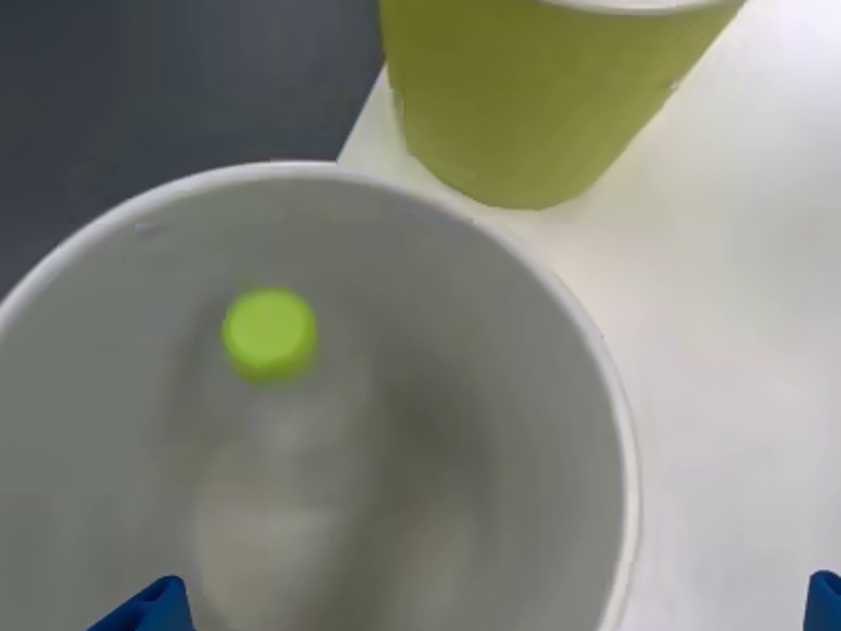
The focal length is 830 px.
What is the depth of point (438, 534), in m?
0.467
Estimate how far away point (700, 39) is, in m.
0.359
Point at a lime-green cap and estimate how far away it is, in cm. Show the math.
Location: (258, 332)
Endpoints: (222, 335), (315, 335)
Size in the image = 315 - 222 = 93 px
Physical size ~ 3.3 cm
Depth = focal length * physical size / size in the image = 830 * 3.3 / 93 = 29.5 cm
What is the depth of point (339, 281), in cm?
33.8
